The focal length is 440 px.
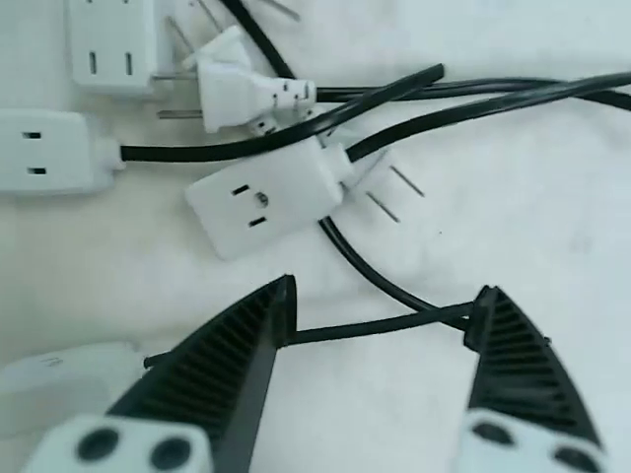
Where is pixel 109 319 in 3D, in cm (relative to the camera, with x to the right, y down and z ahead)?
(-8.9, 3.4, 18.4)

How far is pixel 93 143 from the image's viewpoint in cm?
15.8

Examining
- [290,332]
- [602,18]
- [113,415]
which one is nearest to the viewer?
[113,415]

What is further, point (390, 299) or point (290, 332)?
point (390, 299)

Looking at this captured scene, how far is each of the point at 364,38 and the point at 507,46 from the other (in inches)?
1.99

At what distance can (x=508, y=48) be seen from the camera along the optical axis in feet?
0.518

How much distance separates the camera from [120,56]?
14.4cm

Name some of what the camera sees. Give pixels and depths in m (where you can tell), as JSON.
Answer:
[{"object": "two-prong plug", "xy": [384, 186], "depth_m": 0.169}, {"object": "white socket", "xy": [264, 200], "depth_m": 0.155}, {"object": "thin black cord", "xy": [375, 323]}]

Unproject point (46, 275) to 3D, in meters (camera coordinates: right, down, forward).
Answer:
(-0.113, 0.016, 0.181)

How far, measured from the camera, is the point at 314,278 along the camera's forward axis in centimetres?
17.7

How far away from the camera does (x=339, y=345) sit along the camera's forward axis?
0.598 feet

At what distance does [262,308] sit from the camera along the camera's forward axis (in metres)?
0.118

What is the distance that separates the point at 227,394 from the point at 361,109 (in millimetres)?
100

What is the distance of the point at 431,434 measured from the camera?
188mm

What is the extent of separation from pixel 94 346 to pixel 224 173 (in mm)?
98

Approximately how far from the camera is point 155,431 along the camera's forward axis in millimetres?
73

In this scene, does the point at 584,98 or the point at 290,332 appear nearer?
the point at 290,332

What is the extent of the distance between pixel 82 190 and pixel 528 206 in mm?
164
